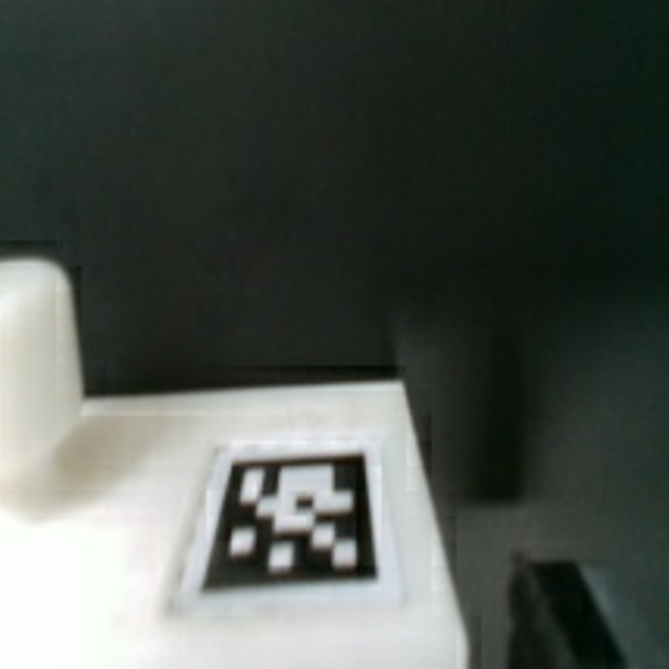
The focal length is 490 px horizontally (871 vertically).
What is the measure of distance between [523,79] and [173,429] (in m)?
0.067

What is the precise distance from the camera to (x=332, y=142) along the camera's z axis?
0.275 feet

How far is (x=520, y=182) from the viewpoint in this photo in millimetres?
85

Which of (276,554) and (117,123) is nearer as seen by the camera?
(276,554)

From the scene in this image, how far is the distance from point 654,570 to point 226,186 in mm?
94

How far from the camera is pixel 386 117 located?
0.083 meters

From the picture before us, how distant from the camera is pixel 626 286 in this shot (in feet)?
0.292

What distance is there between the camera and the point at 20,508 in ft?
0.225

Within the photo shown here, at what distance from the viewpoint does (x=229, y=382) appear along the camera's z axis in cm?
9.2

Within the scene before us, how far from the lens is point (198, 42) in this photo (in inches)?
3.19

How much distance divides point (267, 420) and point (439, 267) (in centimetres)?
3.4

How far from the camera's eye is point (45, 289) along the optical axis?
6.4cm

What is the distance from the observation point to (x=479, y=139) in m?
0.084

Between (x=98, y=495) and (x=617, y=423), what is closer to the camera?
(x=98, y=495)

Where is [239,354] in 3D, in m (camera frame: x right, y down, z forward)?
(-0.017, 0.002, 0.091)

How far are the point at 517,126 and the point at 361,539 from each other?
0.161 ft

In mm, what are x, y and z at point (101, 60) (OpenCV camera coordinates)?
(-38, -25, 81)

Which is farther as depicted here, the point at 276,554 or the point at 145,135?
the point at 145,135

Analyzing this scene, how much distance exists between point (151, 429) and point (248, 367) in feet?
0.059

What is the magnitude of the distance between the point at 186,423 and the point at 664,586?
9.6 cm

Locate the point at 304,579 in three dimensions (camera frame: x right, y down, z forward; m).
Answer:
(-0.003, 0.016, 0.057)
